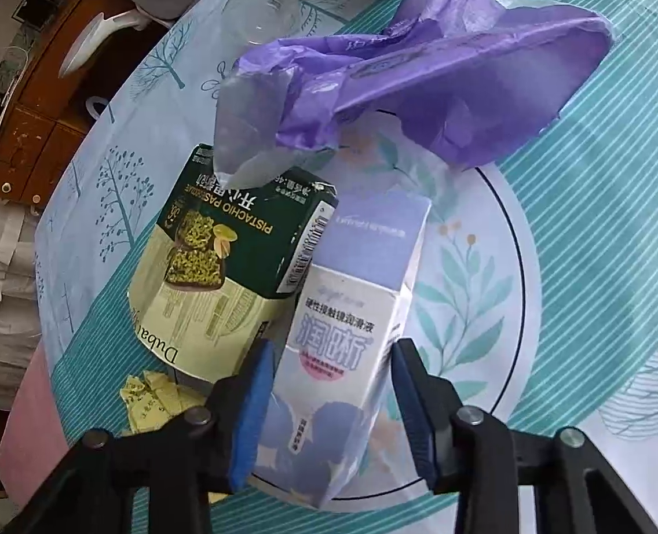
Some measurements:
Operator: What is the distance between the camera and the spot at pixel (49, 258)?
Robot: 31.7 cm
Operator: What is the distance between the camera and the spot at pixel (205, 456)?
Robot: 6.7 cm
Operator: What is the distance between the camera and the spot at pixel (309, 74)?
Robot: 10.4 cm
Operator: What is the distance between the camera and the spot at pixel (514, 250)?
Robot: 12.2 cm
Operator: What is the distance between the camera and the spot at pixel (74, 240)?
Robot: 28.5 cm
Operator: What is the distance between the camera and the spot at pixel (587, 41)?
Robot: 8.3 cm
